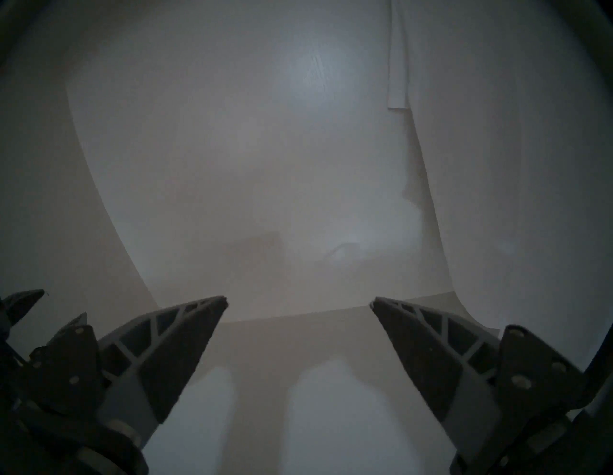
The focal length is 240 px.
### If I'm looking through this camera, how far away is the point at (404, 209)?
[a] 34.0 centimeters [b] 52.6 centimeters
[b] 52.6 centimeters

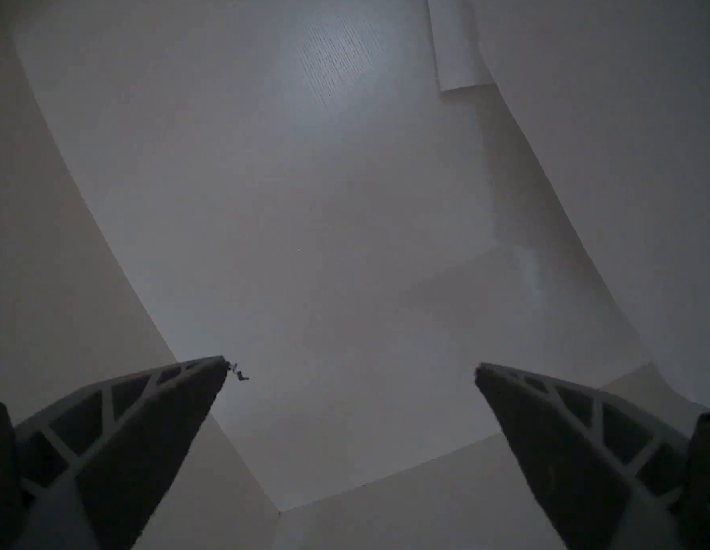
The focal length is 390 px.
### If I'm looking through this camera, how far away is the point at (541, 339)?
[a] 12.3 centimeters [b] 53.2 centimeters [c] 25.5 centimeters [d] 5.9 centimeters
[b] 53.2 centimeters

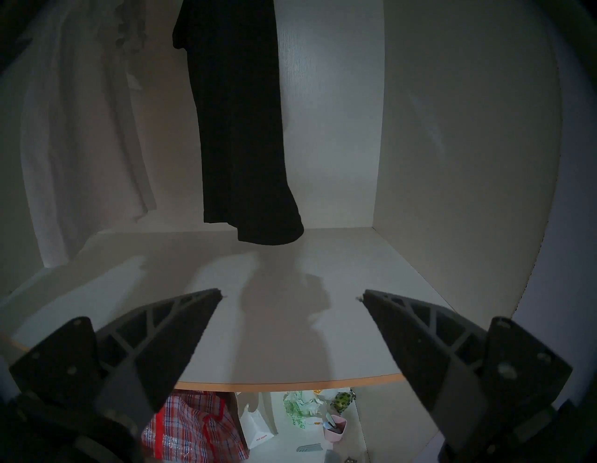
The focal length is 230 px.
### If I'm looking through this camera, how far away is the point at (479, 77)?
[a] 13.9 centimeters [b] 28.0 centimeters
[b] 28.0 centimeters

